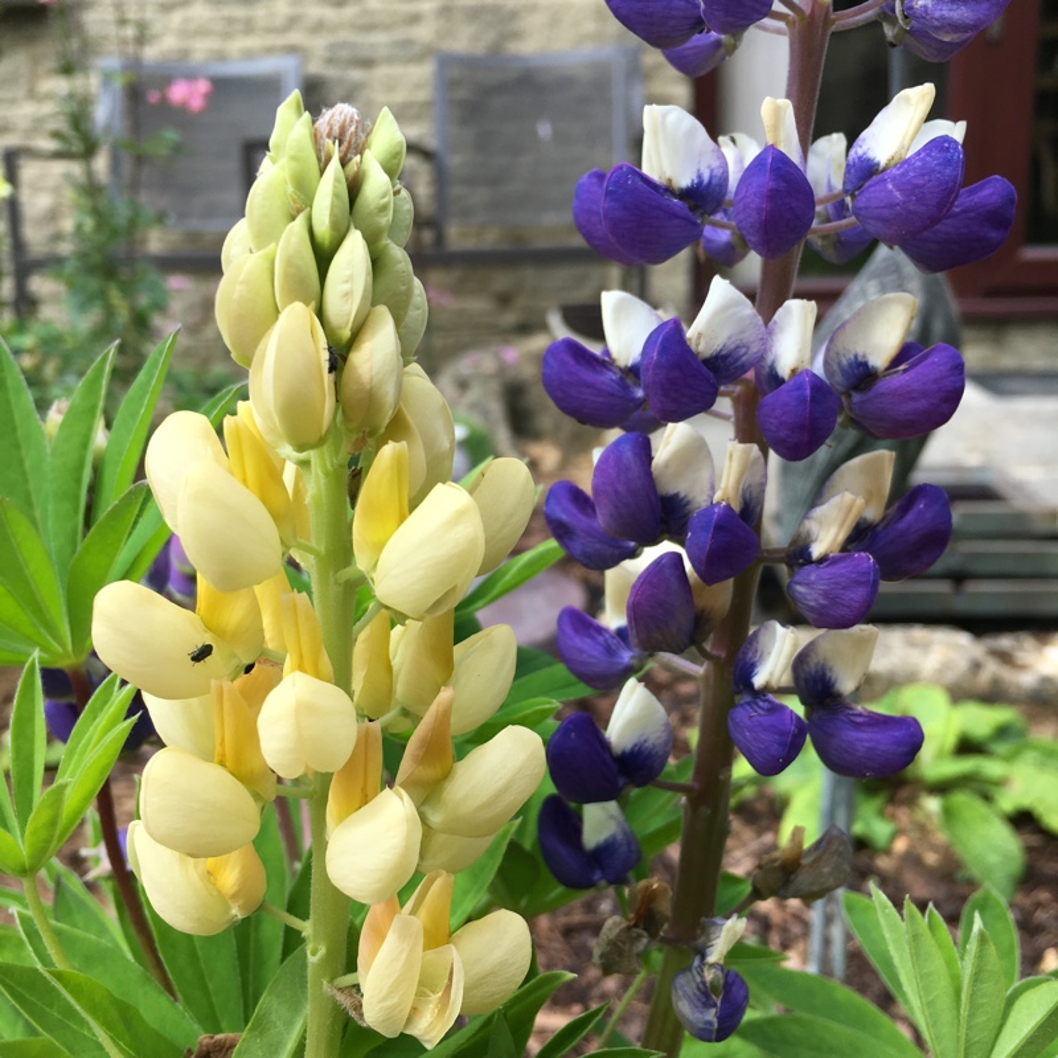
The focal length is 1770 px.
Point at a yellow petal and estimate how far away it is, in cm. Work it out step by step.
Pixel: (158, 643)
Edge pixels: (93, 606), (225, 679)
Span in the image = sqrt((225 - 93)^2 + (679 - 606)^2) = 151 px
Real span ≈ 1.8 cm
Distance = focal length * real span / span in the image = 1770 * 1.8 / 151 = 21.1 cm
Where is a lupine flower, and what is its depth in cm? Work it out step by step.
Pixel: (611, 750)
Edge pixels: (554, 784), (665, 713)
Span in the image = sqrt((665 - 554)^2 + (784 - 713)^2) = 132 px
Real span ≈ 2.0 cm
Distance = focal length * real span / span in the image = 1770 * 2.0 / 132 = 26.8 cm
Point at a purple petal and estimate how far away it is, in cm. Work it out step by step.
Pixel: (864, 741)
Edge pixels: (808, 730), (918, 750)
Span in the image = sqrt((918 - 808)^2 + (750 - 730)^2) = 112 px
Real span ≈ 1.7 cm
Distance = focal length * real span / span in the image = 1770 * 1.7 / 112 = 26.9 cm
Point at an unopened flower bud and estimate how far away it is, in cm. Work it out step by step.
Pixel: (292, 382)
Edge pixels: (292, 450), (295, 302)
Span in the image = sqrt((295 - 292)^2 + (450 - 302)^2) = 148 px
Real span ≈ 1.7 cm
Distance = focal length * real span / span in the image = 1770 * 1.7 / 148 = 20.3 cm
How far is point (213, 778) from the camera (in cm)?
20.9
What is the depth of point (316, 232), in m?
0.21
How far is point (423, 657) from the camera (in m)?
0.22
